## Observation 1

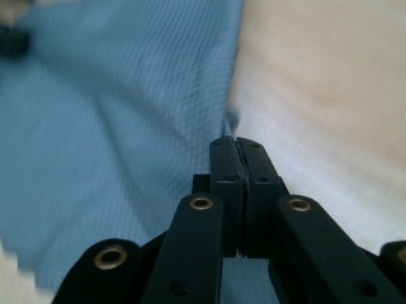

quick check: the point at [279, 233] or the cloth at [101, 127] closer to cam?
The point at [279, 233].
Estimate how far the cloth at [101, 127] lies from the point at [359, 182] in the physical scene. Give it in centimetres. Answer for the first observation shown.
13.7 centimetres.
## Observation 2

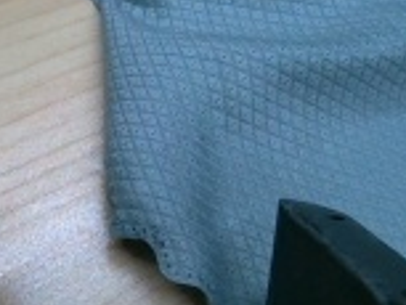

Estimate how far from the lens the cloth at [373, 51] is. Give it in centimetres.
15.0 centimetres.
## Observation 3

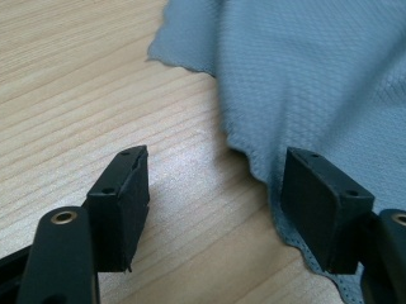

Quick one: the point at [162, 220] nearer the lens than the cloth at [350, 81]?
Yep.
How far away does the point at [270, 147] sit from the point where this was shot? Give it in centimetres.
10.1 centimetres.
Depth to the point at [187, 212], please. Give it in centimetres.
10.6 centimetres.
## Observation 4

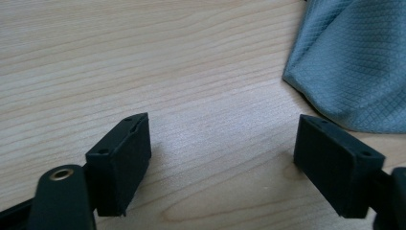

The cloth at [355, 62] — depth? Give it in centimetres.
11.1 centimetres.
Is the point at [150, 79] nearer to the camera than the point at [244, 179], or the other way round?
The point at [244, 179].
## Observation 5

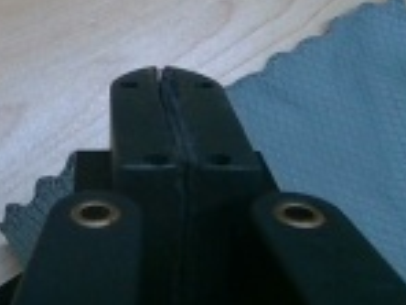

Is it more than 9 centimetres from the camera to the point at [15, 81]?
Yep.
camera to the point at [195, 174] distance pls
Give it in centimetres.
8.5 centimetres.
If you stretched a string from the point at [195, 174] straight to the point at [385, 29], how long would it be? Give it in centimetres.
15.6 centimetres.
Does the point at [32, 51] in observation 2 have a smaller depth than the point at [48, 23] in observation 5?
Yep.
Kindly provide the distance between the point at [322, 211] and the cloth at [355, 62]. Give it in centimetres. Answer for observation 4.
7.9 centimetres.
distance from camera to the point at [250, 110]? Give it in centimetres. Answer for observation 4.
11.7 centimetres.
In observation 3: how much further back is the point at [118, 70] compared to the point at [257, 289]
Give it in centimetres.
5.0 centimetres.
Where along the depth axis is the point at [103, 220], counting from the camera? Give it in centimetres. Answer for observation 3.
6.6 centimetres.
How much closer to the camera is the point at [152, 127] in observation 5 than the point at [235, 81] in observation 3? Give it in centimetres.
2.0 centimetres.
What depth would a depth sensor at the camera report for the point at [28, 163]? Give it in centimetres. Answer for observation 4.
10.2 centimetres.
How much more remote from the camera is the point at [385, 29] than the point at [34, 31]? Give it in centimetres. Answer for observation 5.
3.4 centimetres.
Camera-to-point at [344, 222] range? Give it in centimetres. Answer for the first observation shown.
12.7 centimetres.
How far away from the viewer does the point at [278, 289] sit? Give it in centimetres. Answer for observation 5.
7.1 centimetres.
